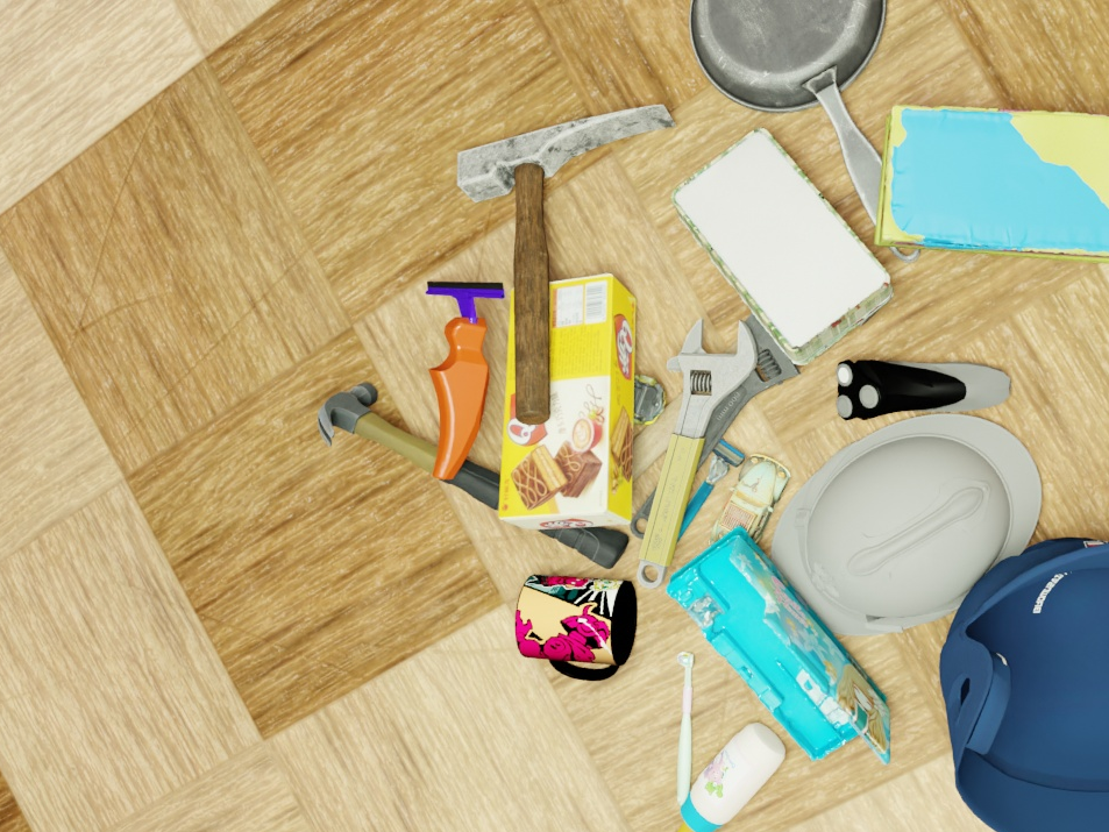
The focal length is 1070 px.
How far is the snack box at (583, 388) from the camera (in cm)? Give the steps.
Endpoints: (570, 278), (564, 527)
Real span ~ 23.4 cm
Apparent span = sqrt((570 - 564)**2 + (527 - 278)**2) = 249 px
Depth = focal length * real span / apparent span = 1070 * 23.4 / 249 = 100.6 cm
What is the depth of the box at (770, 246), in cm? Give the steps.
Endpoints: (716, 158), (851, 330)
Real span ~ 19.9 cm
Apparent span = sqrt((851 - 716)**2 + (330 - 158)**2) = 219 px
Depth = focal length * real span / apparent span = 1070 * 19.9 / 219 = 97.2 cm
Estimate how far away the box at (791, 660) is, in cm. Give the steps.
Endpoints: (705, 549), (887, 764)
Real span ~ 25.3 cm
Apparent span = sqrt((887 - 705)**2 + (764 - 549)**2) = 282 px
Depth = focal length * real span / apparent span = 1070 * 25.3 / 282 = 96.0 cm
